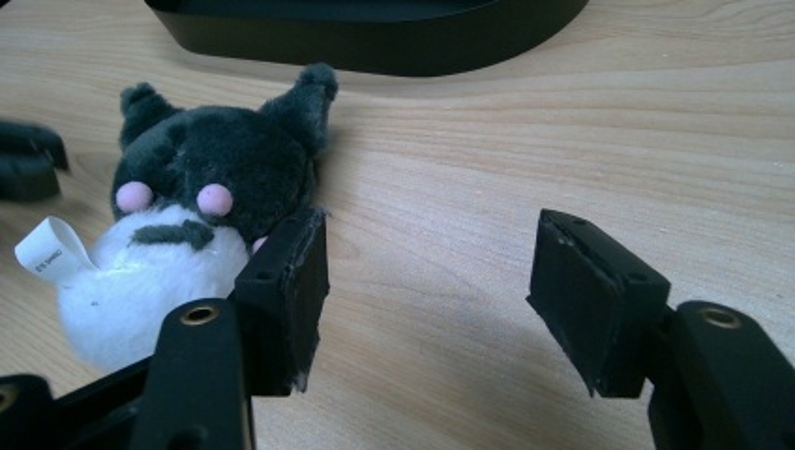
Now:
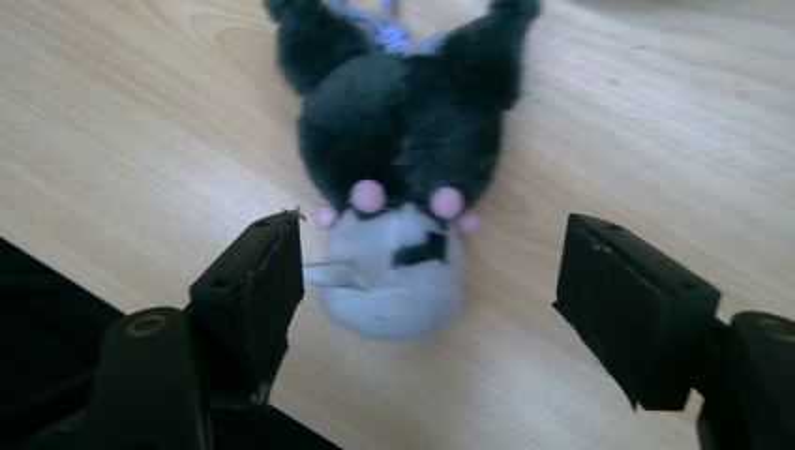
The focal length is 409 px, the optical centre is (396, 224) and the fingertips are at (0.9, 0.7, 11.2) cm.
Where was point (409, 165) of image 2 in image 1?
[180, 170]
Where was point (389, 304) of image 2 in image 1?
[108, 285]
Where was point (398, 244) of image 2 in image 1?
[143, 225]
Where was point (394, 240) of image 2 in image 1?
[141, 222]
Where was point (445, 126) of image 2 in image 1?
[222, 139]
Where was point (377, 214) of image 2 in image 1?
[138, 210]
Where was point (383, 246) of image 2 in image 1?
[128, 230]
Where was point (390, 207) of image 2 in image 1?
[155, 205]
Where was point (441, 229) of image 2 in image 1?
[208, 224]
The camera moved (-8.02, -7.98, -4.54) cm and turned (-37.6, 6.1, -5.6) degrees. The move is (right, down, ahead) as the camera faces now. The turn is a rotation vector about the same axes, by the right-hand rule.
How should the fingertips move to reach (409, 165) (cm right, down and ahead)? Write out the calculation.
In image 1: (180, 170)
Lens distortion: small
With the camera's turn undone = (180, 170) rotated by (37.6, -6.1, 5.6) degrees = (29, -254)
Parallax in y = -254 - 165 = -419 px
Pixels from centre = -254 - 224 = -478 px
Depth = (focal length * move down - pixels from centre * move ahead) / parallax = (409 * (-7.98) - (-478) * (-4.54)) / (-419) = (-3263.82 - 2170.12) / (-419) = -5433.94 / (-419) = 13.0 cm
Right of the camera = (x - centre x) * depth / focal length = (409 - 396) * 13.0 / 409 = 0.4 cm
Down from the camera = (y - centre y) * depth / focal length = (165 - 224) * 13.0 / 409 = -1.9 cm
Offset = (right, down, depth) - fingertips = (0.4, -1.9, 13.0) - (0.9, 0.7, 11.2) = (-0.5, -2.6, 1.8) cm
Between the fingers? no
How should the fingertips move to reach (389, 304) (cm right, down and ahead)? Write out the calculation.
In image 1: (108, 285)
Lens distortion: small
With the camera's turn undone = (108, 285) rotated by (37.6, -6.1, 5.6) degrees = (-12, -55)
Parallax in x = -12 - 389 = -401 px
Pixels from centre = -12 - 396 = -408 px
Depth = (focal length * move right - pixels from centre * move ahead) / parallax = (409 * (-8.02) - (-408) * (-4.54)) / (-401) = (-3280.18 - 1852.32) / (-401) = -5132.5 / (-401) = 12.8 cm
Right of the camera = (x - centre x) * depth / focal length = (389 - 396) * 12.8 / 409 = -0.2 cm
Down from the camera = (y - centre y) * depth / focal length = (304 - 224) * 12.8 / 409 = 2.5 cm
Offset = (right, down, depth) - fingertips = (-0.2, 2.5, 12.8) - (0.9, 0.7, 11.2) = (-1.1, 1.8, 1.6) cm
Between the fingers? no
